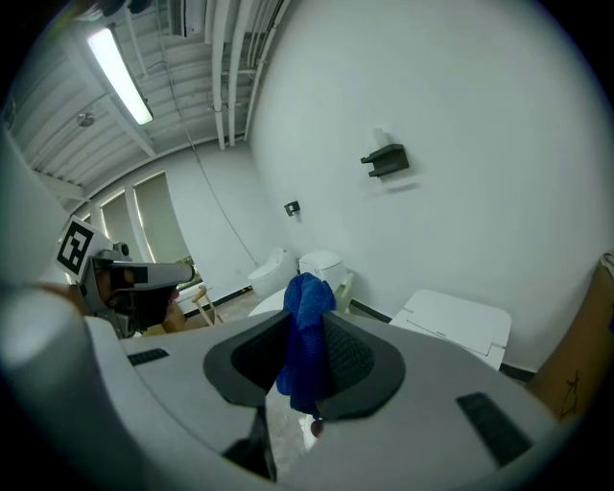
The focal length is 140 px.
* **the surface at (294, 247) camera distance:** 2.1 m.
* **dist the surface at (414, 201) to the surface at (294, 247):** 1.7 m.
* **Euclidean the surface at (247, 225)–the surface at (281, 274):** 1.1 m.
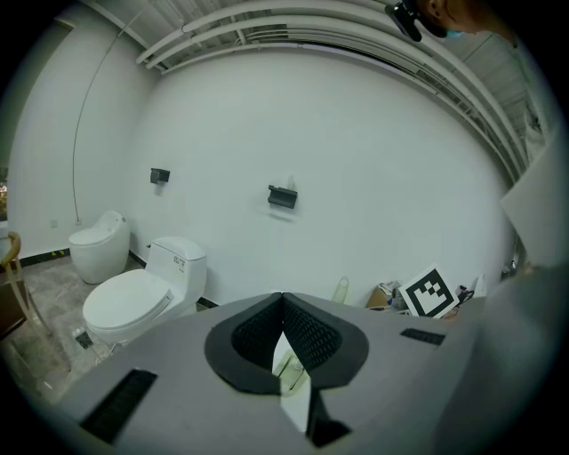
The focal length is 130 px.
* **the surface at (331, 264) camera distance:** 0.8 m.
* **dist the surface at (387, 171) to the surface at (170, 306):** 1.5 m.
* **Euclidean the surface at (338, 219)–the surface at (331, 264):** 0.3 m.
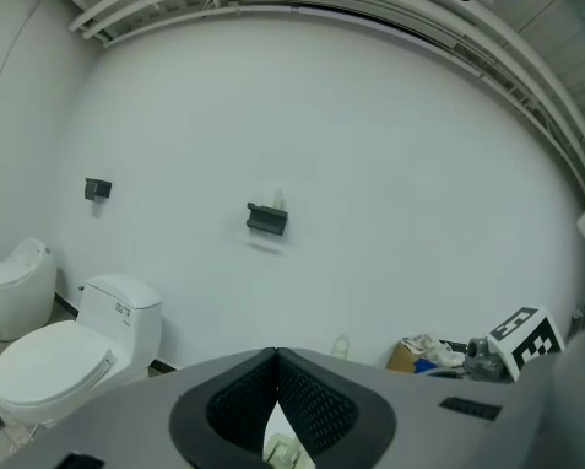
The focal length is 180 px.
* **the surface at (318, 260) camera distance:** 0.8 m.
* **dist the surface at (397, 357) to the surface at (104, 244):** 1.8 m.
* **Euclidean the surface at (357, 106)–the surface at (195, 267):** 1.1 m.
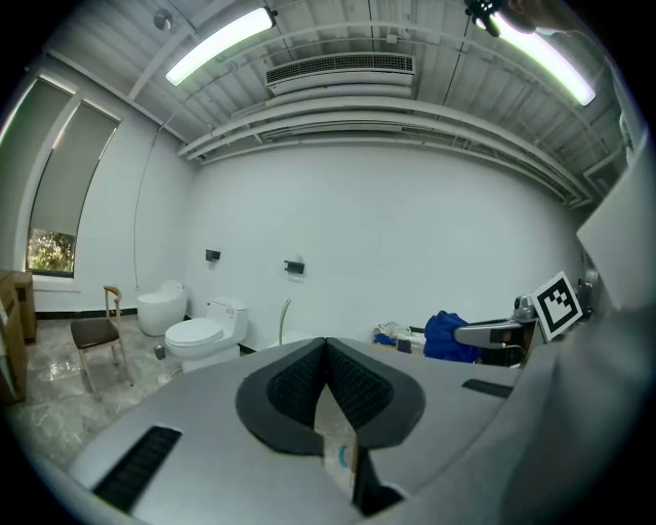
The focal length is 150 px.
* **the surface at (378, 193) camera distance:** 1.3 m.
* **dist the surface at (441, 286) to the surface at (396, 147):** 1.4 m.
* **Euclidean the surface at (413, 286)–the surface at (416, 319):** 0.3 m.
